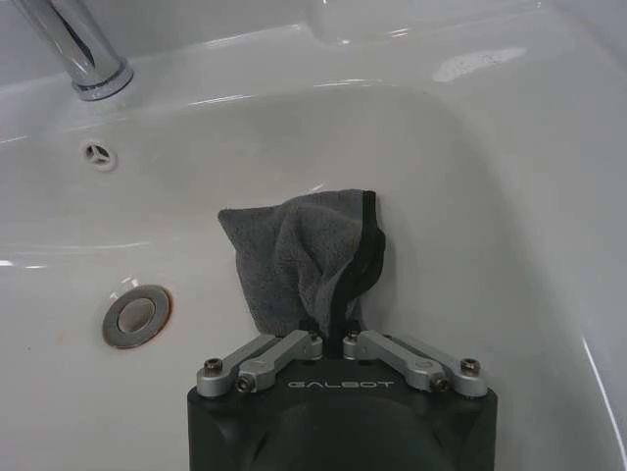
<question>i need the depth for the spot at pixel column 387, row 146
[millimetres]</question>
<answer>243 millimetres</answer>
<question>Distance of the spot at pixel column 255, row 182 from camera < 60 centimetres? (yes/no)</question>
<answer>yes</answer>
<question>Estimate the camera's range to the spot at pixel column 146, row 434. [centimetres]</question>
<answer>25.5 centimetres</answer>
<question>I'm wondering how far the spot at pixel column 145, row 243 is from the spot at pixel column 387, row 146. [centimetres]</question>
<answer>22.3 centimetres</answer>
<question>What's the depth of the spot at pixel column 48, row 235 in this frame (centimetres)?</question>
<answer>33.3 centimetres</answer>
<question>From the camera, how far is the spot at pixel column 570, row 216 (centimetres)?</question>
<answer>15.3 centimetres</answer>
